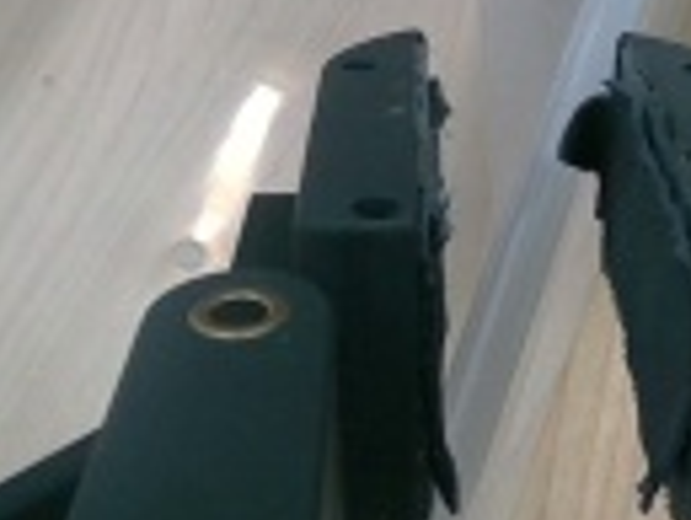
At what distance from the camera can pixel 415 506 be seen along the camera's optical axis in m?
0.087

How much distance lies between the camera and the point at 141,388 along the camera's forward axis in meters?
0.071

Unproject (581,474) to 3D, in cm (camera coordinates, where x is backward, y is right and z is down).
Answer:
(-19.0, 3.9, 3.5)

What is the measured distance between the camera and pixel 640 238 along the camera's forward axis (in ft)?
0.308

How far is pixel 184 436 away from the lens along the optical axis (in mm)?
67

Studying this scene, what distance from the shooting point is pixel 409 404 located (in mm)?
84

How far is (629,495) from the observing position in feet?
0.614

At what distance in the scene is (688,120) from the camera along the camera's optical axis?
9.0 centimetres

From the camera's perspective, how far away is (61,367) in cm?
21.1

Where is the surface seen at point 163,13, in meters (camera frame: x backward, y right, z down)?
(-0.244, -0.038, -0.052)

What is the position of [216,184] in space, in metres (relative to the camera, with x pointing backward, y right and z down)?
(-0.224, -0.024, -0.015)

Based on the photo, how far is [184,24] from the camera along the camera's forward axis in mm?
242
